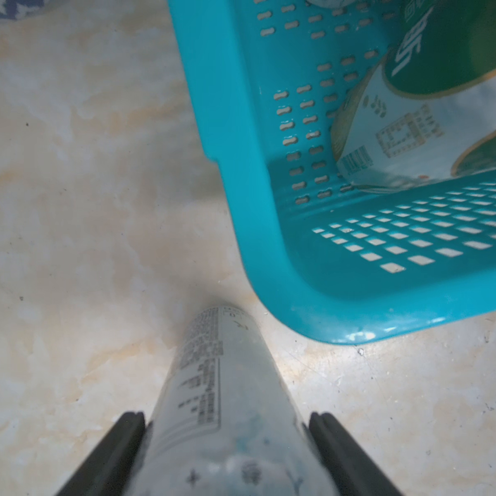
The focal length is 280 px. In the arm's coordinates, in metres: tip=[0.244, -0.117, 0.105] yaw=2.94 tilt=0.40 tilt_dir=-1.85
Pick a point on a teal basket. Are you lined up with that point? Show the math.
Teal basket: at (364, 267)
Spot straight below the gripper: (214, 330)
Offset right in the picture ≈ 0.057 m
Offset up in the picture ≈ 0.047 m
Picture right, in the arm's axes = (cos(yaw), sin(yaw)) = (cos(2.94), sin(2.94)) = (-0.980, 0.200)
Picture up, in the arm's axes = (-sin(yaw), cos(yaw)) = (-0.200, -0.980)
Move = offset right × picture right + offset up × picture up = 0.057 × (-0.980, 0.200) + 0.047 × (-0.200, -0.980) = (-0.065, -0.035) m
Goal = tip + move = (0.244, -0.117) + (-0.065, -0.035) = (0.179, -0.152) m
Length of the move = √((-0.065)² + (-0.035)²) = 0.074 m
Lined up (within 0.02 m)? 0.074 ≥ 0.02, so no
